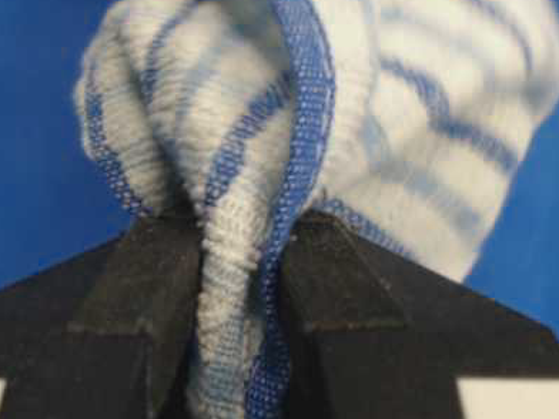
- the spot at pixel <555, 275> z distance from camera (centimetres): 25.1
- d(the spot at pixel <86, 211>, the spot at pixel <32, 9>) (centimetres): 6.5
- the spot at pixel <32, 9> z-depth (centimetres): 26.4
